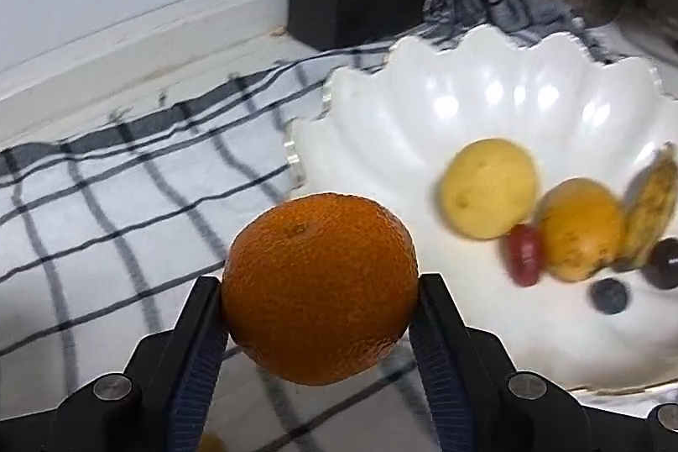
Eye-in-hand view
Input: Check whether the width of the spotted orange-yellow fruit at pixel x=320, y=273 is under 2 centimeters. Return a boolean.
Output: False
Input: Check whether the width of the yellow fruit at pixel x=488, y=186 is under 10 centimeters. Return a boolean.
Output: True
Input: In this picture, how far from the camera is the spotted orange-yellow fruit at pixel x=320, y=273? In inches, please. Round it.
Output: 4 inches
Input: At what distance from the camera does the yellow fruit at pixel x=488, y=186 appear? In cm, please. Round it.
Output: 26 centimeters
